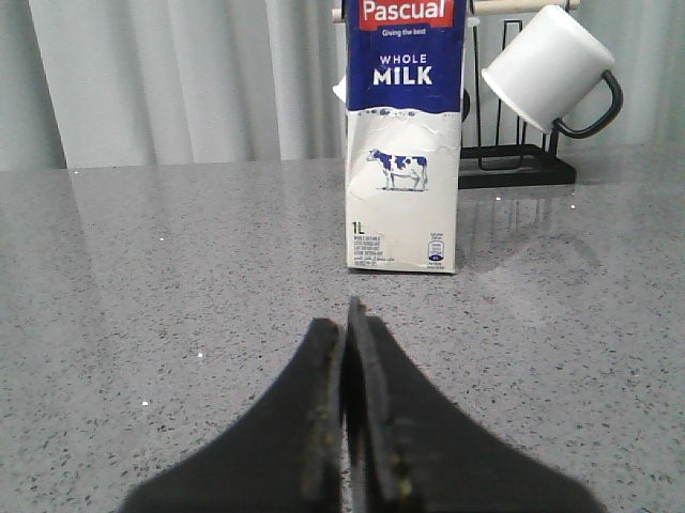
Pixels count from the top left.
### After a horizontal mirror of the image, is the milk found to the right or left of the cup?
right

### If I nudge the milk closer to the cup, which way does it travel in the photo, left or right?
right

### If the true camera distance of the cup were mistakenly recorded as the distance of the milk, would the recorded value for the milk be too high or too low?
too high

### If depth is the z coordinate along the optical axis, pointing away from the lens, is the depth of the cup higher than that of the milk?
yes

